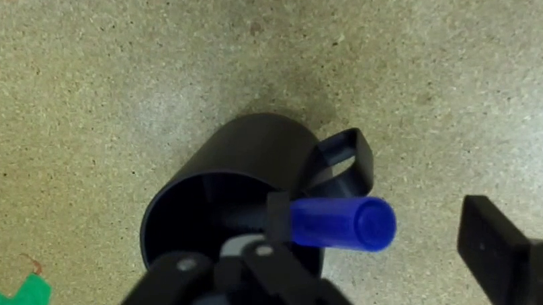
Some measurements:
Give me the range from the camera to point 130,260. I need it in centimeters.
36.7 cm
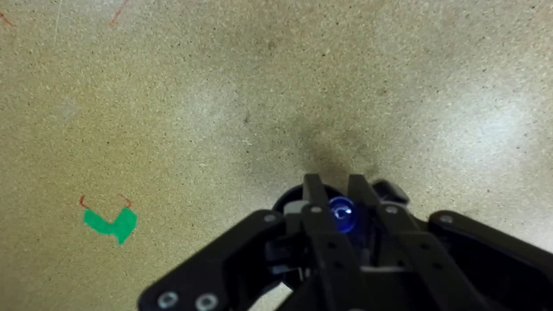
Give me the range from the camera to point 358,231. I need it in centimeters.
14.9 cm
